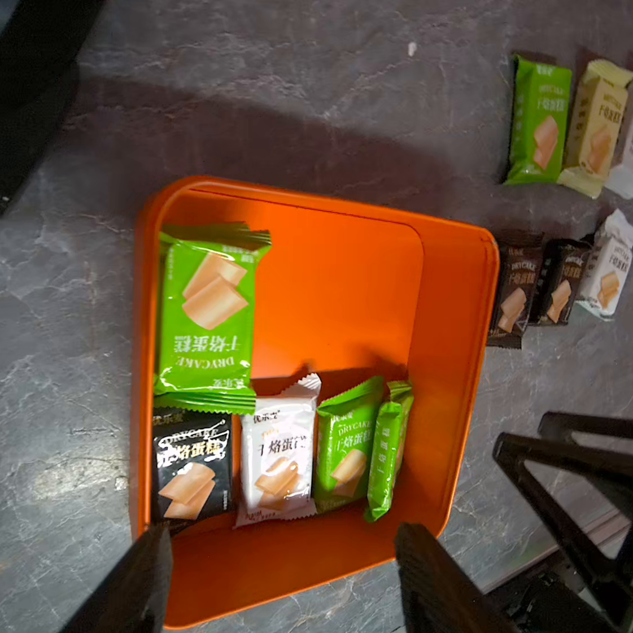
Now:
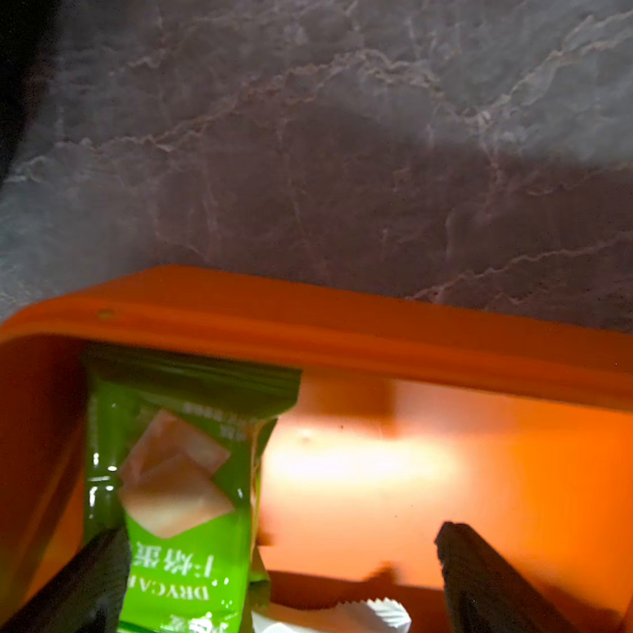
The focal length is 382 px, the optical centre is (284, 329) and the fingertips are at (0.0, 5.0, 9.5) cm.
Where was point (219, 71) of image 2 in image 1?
[200, 76]
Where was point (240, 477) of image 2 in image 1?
[250, 286]
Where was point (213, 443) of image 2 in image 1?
[237, 267]
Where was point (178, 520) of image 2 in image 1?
[217, 317]
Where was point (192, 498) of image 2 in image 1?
[225, 302]
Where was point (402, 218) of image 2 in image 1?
[295, 164]
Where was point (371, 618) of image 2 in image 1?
[301, 389]
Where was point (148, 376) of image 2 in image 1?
[202, 234]
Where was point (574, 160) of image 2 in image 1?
[363, 138]
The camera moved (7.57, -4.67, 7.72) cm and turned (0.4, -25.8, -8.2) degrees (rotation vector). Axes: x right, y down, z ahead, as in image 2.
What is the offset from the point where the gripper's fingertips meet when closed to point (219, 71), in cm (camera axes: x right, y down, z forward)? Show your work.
Match in image 1: (200, 76)
Lens distortion: small
Corrected for the turn = (200, 76) rotated by (-0.4, 25.8, 8.2) degrees = (413, 77)
Parallax in x = 413 - 219 = 194 px
Pixels from centre = 413 - 284 = 129 px
Depth = (focal length * move right - pixels from centre * move ahead) / parallax = (382 * 7.57 - 129 * 7.72) / 194 = (2891.74 - 995.88) / 194 = 1895.86 / 194 = 9.8 cm
Right of the camera ~ -1.7 cm
Down from the camera ~ -6.2 cm
Offset = (right, down, depth) - fingertips = (-1.7, -6.2, 9.8) - (0.0, 5.0, 9.5) = (-1.7, -11.2, 0.3) cm
Between the fingers? no
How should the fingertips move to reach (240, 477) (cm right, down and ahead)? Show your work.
Match in image 1: (250, 286)
Lens distortion: small
Corrected for the turn = (250, 286) rotated by (-0.4, 25.8, 8.2) degrees = (435, 294)
Parallax in x = 435 - 240 = 195 px
Pixels from centre = 435 - 284 = 151 px
Depth = (focal length * move right - pixels from centre * move ahead) / parallax = (382 * 7.57 - 151 * 7.72) / 195 = (2891.74 - 1165.72) / 195 = 1726.02 / 195 = 8.9 cm
Right of the camera ~ -1.0 cm
Down from the camera ~ 3.2 cm
Offset = (right, down, depth) - fingertips = (-1.0, 3.2, 8.9) - (0.0, 5.0, 9.5) = (-1.0, -1.8, -0.6) cm
Between the fingers? no
